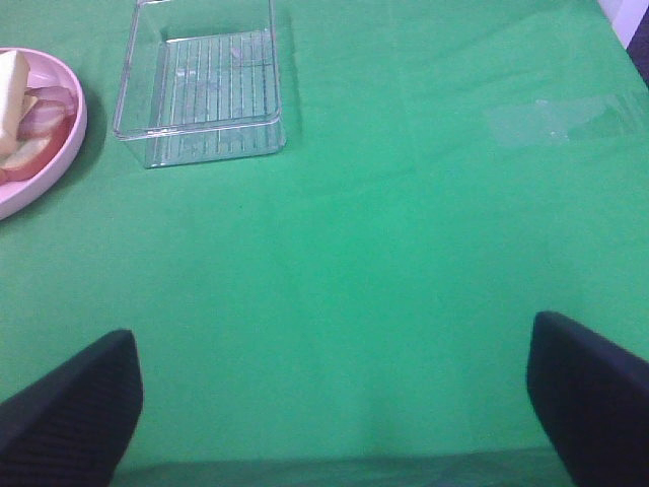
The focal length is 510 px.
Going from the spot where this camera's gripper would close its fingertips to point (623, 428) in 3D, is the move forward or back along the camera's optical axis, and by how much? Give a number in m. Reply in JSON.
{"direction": "back", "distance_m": 0.034}

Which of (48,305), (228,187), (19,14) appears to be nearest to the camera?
(48,305)

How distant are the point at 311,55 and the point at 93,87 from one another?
0.684 feet

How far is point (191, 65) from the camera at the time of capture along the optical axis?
1.615 ft

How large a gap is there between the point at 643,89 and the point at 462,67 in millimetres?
152

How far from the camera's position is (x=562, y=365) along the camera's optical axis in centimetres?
10.5

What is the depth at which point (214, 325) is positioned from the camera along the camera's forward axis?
34.5cm

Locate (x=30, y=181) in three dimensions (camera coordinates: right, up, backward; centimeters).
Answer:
(-22.5, 3.4, -39.2)

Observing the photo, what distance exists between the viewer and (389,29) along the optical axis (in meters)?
0.504

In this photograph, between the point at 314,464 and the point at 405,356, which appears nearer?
the point at 314,464

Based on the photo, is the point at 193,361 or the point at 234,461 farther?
the point at 193,361

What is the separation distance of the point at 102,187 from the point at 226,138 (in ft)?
0.357

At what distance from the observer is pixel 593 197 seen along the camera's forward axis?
38.2cm

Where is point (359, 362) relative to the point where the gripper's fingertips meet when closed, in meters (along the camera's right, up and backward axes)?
(0.022, -0.057, -0.204)

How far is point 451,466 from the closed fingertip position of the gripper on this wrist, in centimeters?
21.2

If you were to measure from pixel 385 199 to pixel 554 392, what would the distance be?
28.9cm

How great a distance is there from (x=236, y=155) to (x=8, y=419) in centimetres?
35.5

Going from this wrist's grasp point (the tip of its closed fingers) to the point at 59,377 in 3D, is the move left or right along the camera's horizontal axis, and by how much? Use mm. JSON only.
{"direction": "left", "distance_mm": 49}

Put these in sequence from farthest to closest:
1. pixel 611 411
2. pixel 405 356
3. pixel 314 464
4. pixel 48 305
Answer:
pixel 48 305, pixel 405 356, pixel 314 464, pixel 611 411

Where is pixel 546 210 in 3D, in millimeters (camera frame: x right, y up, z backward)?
(164, 11, -377)

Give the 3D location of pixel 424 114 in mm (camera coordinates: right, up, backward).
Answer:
(87, 96, -439)

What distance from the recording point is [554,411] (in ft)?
0.360

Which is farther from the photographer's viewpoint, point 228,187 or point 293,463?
point 228,187

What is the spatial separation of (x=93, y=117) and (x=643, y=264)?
0.457 meters

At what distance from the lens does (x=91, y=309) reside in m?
0.358

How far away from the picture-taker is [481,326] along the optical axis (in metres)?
0.332

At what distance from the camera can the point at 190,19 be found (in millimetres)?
532
